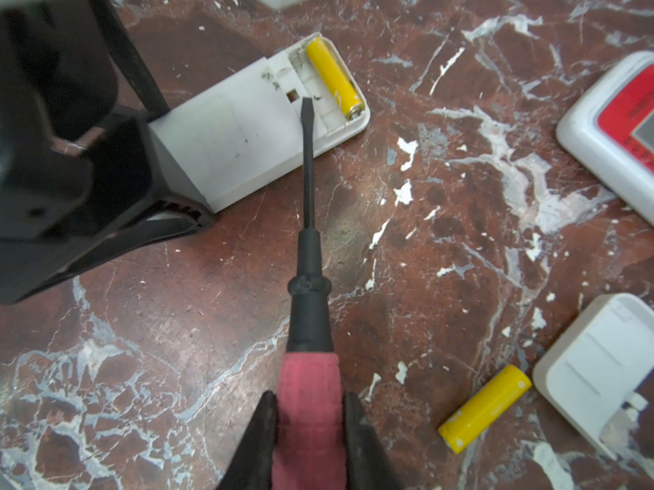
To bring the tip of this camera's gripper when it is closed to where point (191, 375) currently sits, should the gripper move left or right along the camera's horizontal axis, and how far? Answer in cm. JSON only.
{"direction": "left", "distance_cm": 5.9}

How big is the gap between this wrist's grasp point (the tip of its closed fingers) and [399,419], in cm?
6.0

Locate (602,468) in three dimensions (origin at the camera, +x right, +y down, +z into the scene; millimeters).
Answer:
(118, 90, 128)

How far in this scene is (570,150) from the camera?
0.145 metres

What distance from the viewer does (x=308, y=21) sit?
16.3 centimetres

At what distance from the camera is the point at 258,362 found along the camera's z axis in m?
0.133

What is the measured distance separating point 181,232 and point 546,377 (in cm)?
16.9

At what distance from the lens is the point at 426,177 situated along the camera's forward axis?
0.148 metres

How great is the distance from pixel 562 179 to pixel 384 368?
0.412 feet

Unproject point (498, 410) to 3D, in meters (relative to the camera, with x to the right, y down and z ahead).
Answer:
(0.072, 0.066, 0.123)

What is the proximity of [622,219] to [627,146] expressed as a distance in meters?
0.033

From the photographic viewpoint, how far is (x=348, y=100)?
0.137 meters

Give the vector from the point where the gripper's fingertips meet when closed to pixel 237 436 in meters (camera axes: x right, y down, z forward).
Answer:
(-0.034, 0.034, 0.034)

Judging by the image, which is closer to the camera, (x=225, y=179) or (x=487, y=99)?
(x=225, y=179)

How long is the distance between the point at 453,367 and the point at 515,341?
3.1cm

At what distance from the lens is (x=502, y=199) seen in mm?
147

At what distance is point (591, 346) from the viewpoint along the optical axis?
5.26 inches

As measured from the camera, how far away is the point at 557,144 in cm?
15.2

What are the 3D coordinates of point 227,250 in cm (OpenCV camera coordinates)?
(-5.3, 0.3, 14.1)

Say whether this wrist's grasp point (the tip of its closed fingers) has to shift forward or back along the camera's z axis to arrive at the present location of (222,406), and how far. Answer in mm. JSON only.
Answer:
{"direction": "forward", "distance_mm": 36}

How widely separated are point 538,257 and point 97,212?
17.8 centimetres

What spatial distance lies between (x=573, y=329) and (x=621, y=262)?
43 mm

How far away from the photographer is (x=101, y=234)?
67 mm

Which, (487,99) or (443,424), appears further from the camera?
(487,99)
